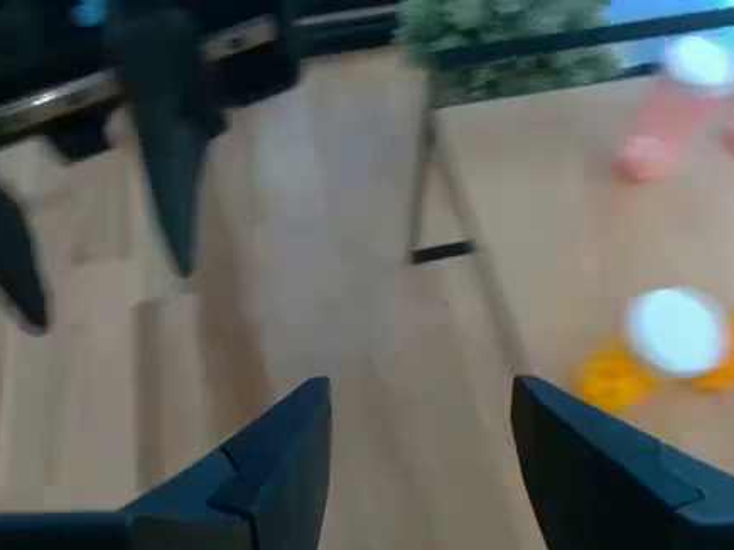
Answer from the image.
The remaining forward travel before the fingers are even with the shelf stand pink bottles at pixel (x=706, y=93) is 12.3 cm.
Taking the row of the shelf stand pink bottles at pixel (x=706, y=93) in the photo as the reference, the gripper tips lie below it.
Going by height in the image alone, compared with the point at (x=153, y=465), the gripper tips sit higher.
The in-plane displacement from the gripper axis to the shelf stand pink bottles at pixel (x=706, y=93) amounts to 11.2 cm to the right and 5.8 cm up.
